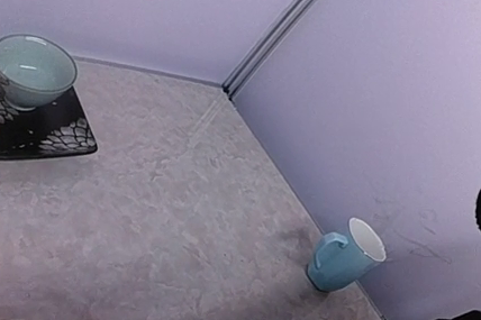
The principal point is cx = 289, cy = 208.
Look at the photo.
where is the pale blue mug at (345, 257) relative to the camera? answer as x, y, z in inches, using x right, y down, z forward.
(3.2, 2.9, 22.8)
